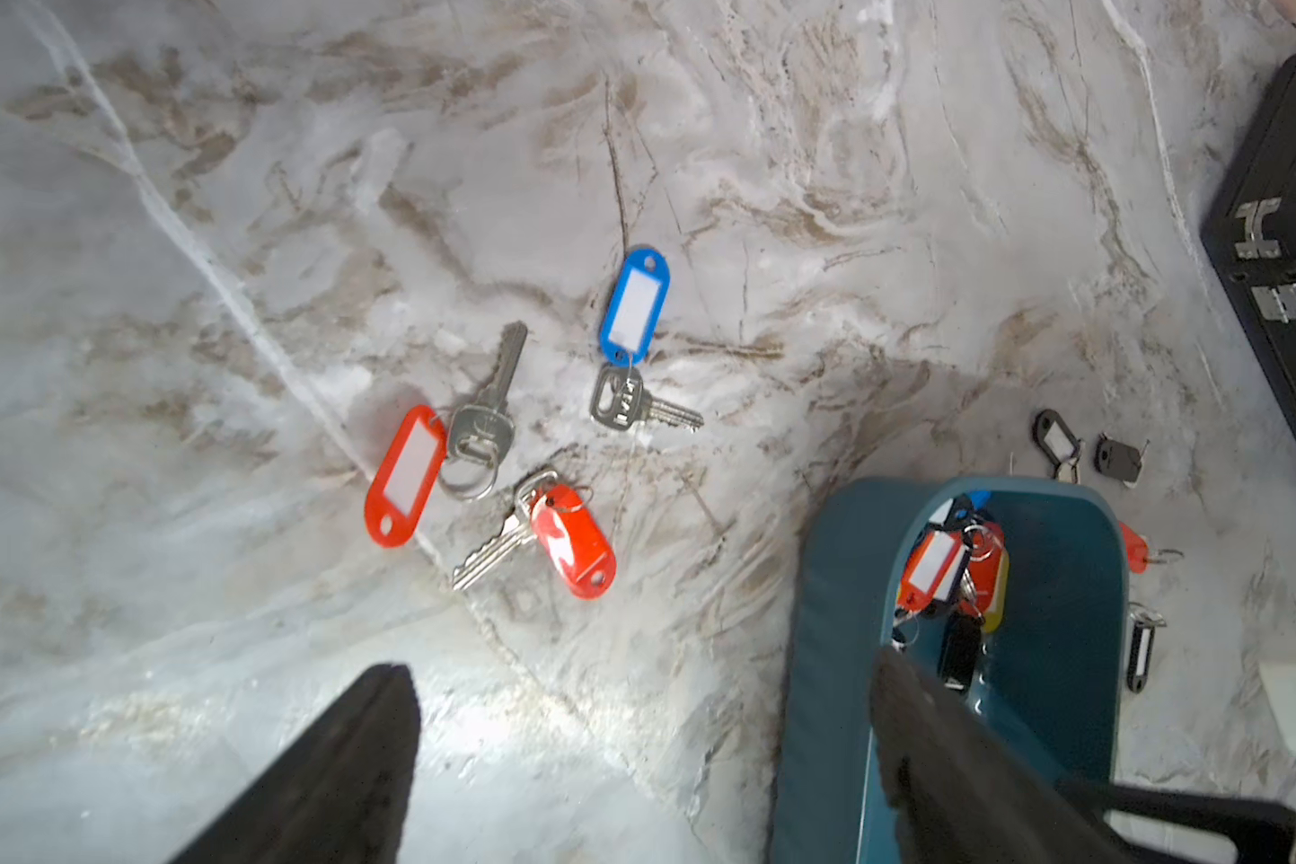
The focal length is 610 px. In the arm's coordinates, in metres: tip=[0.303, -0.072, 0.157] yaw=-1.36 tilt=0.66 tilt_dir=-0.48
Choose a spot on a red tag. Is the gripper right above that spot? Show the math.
Red tag: at (407, 473)
Going straight down, the gripper lands at: (474, 500)
Error right in the picture: about -0.025 m
Error up in the picture: about 0.014 m
Picture right, in the arm's axes = (cos(yaw), sin(yaw)) = (cos(-1.36), sin(-1.36)) = (0.209, -0.978)
Picture up, in the arm's axes = (-sin(yaw), cos(yaw)) = (0.978, 0.209)
Move = error right * picture right + error up * picture up = -0.025 * (0.209, -0.978) + 0.014 * (0.978, 0.209) = (0.008, 0.027) m
New position = tip + move = (0.303, -0.072) + (0.008, 0.027) = (0.311, -0.045) m
Distance to move = sqrt(0.008^2 + 0.027^2) = 0.028 m
Lined up (within 0.02 m)? 0.028 >= 0.02, so no
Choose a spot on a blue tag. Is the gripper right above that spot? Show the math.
Blue tag: at (629, 328)
Going straight down, the gripper lands at: (474, 500)
Error right in the picture: about 0.060 m
Error up in the picture: about 0.061 m
Picture right, in the arm's axes = (cos(yaw), sin(yaw)) = (cos(-1.36), sin(-1.36)) = (0.209, -0.978)
Picture up, in the arm's axes = (-sin(yaw), cos(yaw)) = (0.978, 0.209)
Move = error right * picture right + error up * picture up = 0.060 * (0.209, -0.978) + 0.061 * (0.978, 0.209) = (0.072, -0.046) m
New position = tip + move = (0.303, -0.072) + (0.072, -0.046) = (0.375, -0.118) m
Distance to move = sqrt(0.072^2 + (-0.046)^2) = 0.085 m
Lined up (within 0.02 m)? 0.085 >= 0.02, so no
